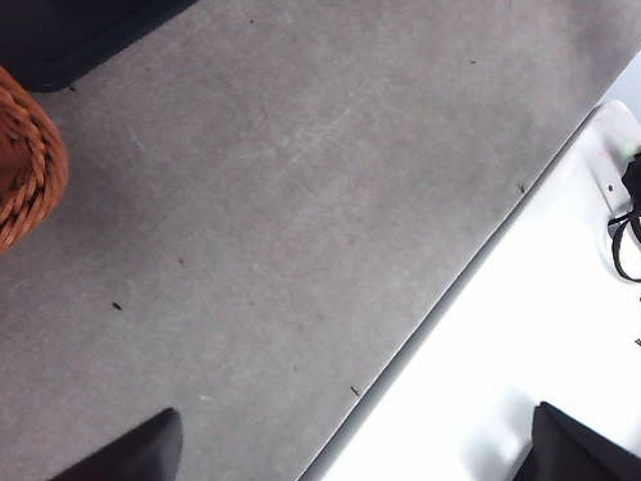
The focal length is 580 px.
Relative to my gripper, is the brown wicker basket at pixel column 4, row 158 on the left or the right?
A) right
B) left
B)
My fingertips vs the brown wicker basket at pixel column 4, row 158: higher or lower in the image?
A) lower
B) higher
A)
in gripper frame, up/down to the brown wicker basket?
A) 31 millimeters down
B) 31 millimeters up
B)
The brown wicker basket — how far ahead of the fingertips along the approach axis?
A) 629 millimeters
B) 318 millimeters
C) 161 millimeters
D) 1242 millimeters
C)
